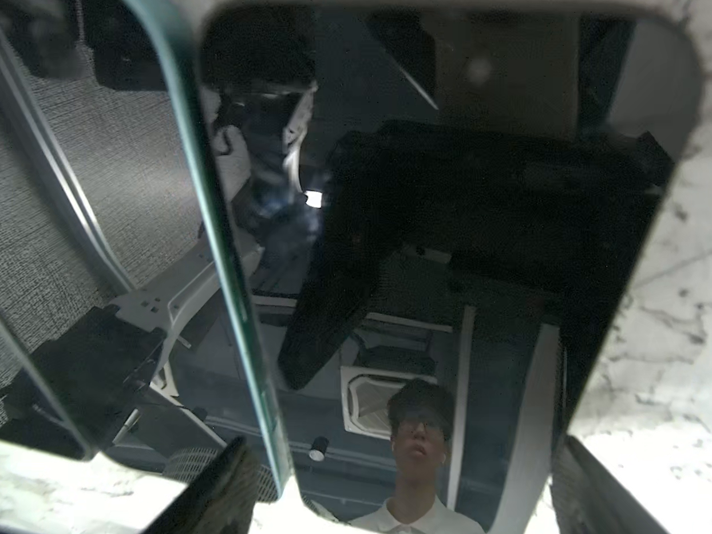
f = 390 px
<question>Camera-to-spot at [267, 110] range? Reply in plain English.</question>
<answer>Approximately 7.0 cm.</answer>
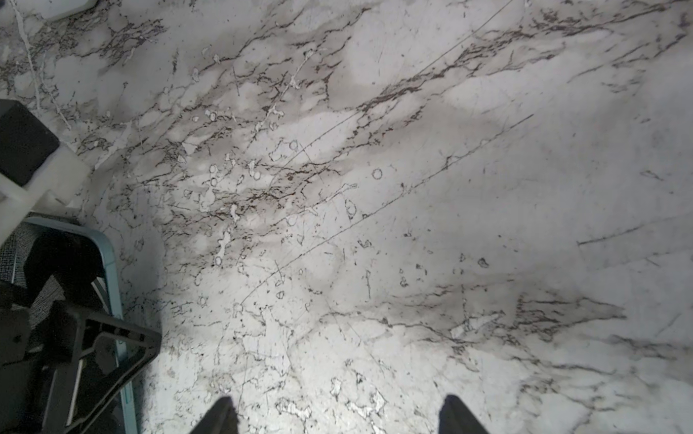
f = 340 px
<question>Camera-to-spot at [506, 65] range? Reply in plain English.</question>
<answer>Approximately 16.3 cm.</answer>
